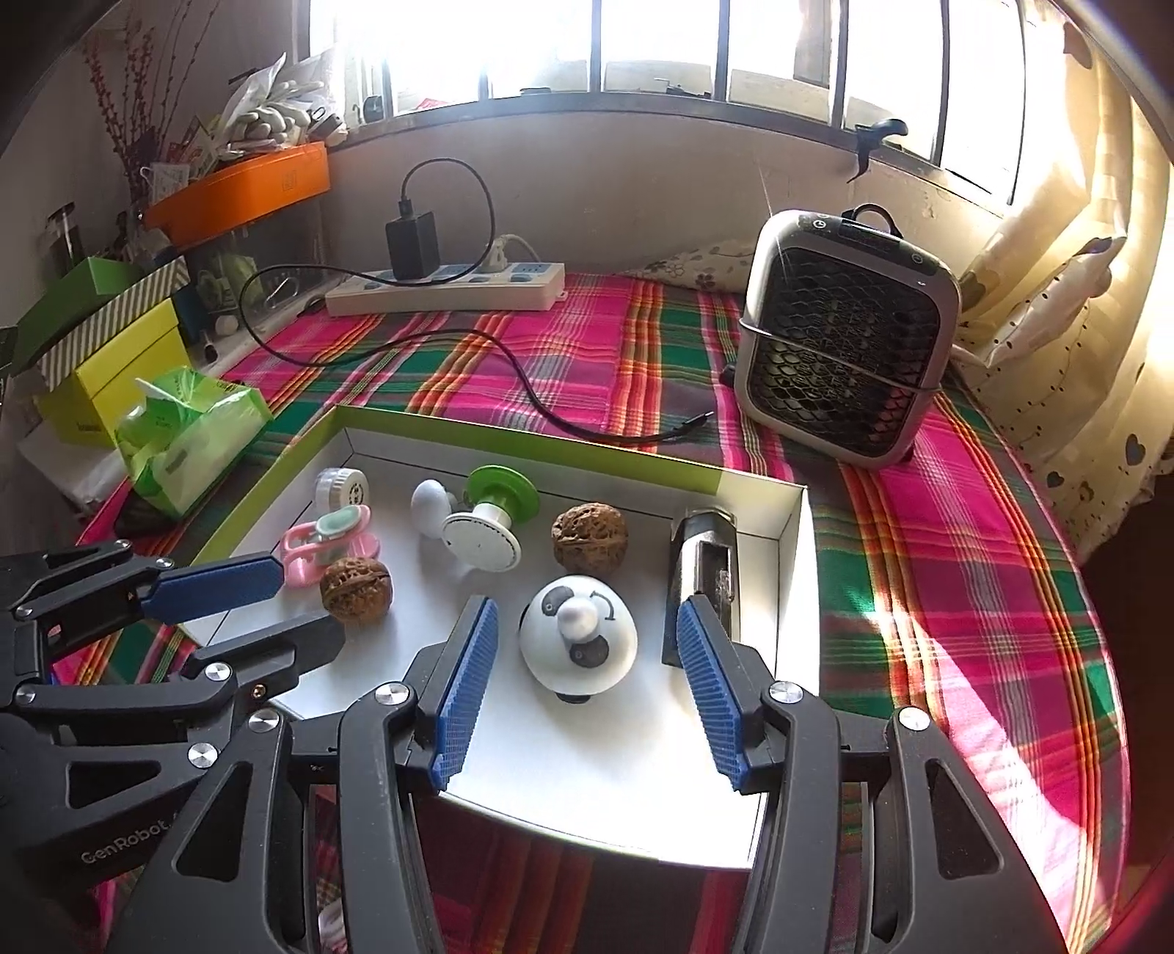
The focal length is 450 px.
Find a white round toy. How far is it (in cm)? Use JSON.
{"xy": [577, 634], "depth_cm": 14.2}
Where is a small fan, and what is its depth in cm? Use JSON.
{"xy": [850, 319], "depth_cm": 18.6}
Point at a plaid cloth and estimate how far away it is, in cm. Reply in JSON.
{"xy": [955, 607], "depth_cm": 16.6}
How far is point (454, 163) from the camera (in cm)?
43.3
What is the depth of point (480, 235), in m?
0.492
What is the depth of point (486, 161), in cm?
42.8
